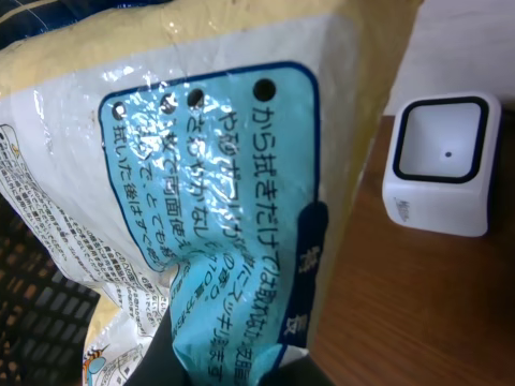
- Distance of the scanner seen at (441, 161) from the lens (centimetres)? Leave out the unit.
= 32.5
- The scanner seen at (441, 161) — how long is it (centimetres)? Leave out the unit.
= 13.6
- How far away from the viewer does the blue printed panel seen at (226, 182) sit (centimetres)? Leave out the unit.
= 6.4
